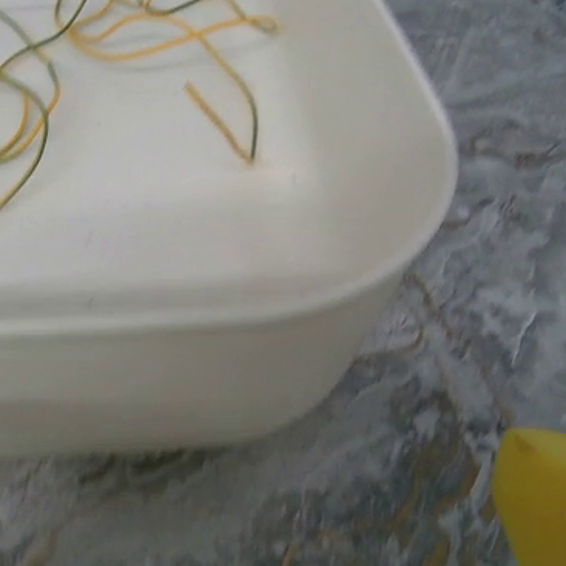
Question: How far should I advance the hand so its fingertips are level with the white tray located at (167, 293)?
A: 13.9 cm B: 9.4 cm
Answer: B

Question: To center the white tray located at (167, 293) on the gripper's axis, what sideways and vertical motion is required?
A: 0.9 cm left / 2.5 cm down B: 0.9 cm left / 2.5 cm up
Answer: A

